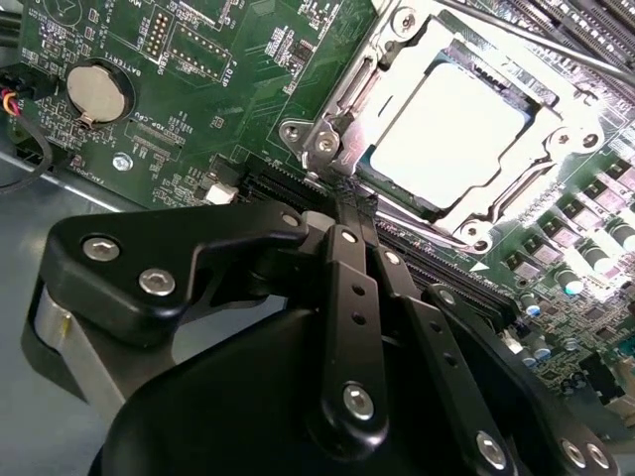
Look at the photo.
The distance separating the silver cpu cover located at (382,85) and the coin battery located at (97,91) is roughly 0.098 meters.
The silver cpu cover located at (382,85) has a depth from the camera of 0.129 meters.
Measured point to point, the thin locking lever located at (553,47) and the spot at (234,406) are 0.140 meters apart.
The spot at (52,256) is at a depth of 0.068 meters.
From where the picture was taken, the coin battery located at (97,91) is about 0.136 meters away.
